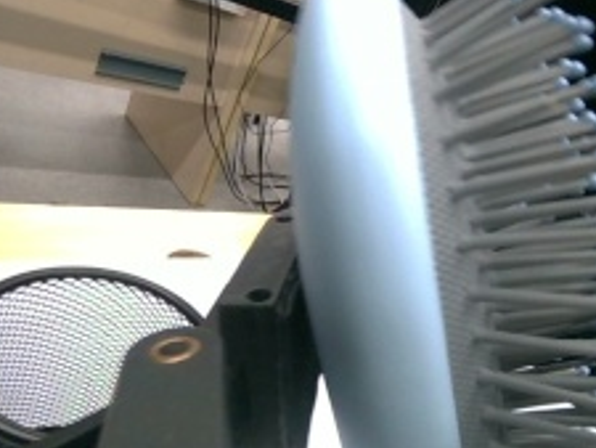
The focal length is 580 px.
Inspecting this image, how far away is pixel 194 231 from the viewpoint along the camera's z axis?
1.735ft

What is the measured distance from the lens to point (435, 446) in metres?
0.07

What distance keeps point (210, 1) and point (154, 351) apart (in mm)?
1457

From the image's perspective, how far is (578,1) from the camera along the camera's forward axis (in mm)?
1165

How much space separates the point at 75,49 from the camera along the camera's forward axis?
54.17 inches

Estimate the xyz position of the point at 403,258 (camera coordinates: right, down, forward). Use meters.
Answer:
(0.013, 0.004, 0.067)

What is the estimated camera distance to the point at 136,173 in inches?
71.59

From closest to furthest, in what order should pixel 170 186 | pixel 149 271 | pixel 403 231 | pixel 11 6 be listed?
pixel 403 231, pixel 149 271, pixel 11 6, pixel 170 186

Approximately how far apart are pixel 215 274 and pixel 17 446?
0.27 meters

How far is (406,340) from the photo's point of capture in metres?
0.07

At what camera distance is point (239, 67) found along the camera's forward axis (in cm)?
156.9

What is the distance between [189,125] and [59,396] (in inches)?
63.45

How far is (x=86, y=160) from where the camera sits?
70.01 inches

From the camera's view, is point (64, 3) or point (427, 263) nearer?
point (427, 263)

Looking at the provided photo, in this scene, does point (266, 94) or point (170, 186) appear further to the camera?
point (170, 186)

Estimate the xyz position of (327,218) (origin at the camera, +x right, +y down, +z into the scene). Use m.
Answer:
(0.004, -0.001, 0.070)

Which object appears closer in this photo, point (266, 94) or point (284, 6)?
point (284, 6)

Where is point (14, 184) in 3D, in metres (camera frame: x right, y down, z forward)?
(-0.689, -0.100, 1.554)

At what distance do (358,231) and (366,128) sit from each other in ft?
0.04

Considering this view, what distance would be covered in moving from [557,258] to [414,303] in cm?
2.4

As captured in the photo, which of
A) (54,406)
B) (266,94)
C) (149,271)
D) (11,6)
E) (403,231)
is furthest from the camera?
(266,94)

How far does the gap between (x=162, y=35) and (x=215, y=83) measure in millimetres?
191

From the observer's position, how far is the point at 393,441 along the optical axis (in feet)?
0.23
